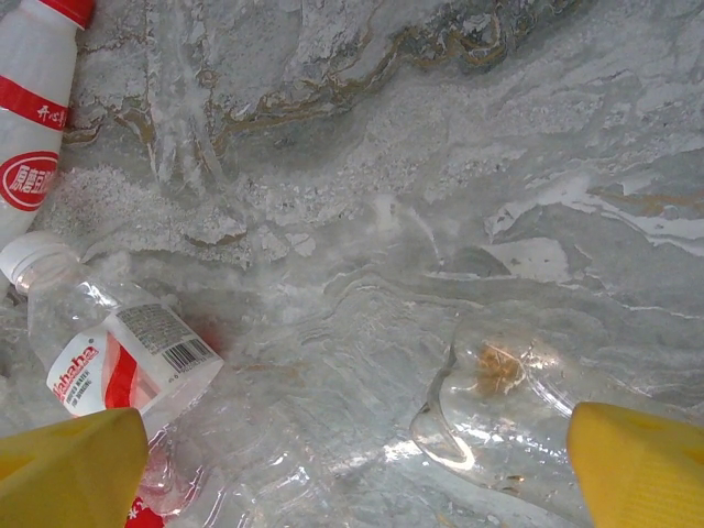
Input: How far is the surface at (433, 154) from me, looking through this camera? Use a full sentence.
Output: The z-distance from the camera to the surface at (433, 154) is 0.197 meters.
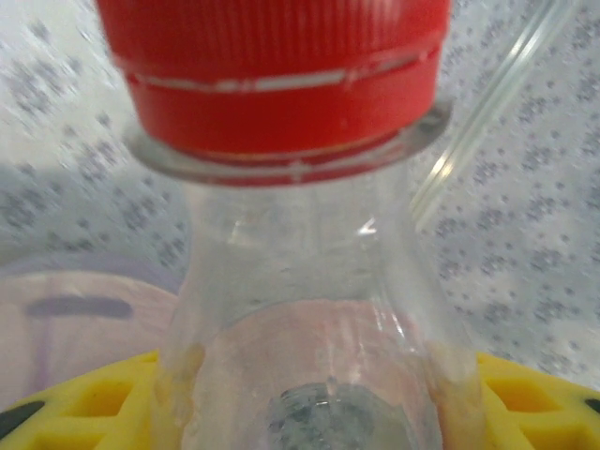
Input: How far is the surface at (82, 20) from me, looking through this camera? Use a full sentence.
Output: The z-distance from the camera to the surface at (82, 20) is 0.307 meters.
